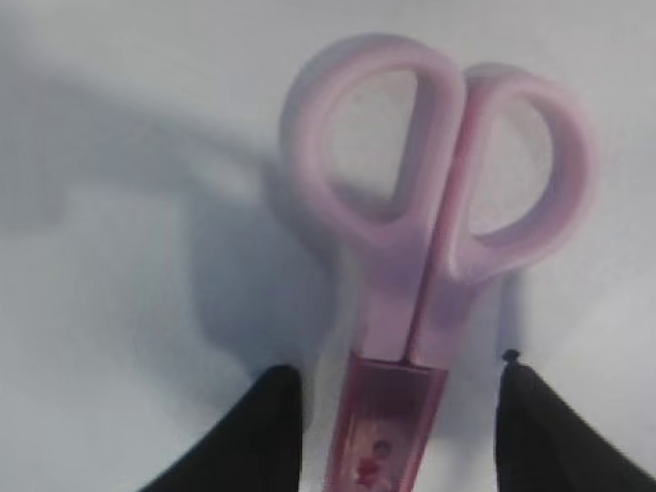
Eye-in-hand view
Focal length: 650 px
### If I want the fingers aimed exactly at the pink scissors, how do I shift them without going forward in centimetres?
Right: 0.5 centimeters, up: 2.6 centimeters

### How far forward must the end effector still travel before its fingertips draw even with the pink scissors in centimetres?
0.8 centimeters

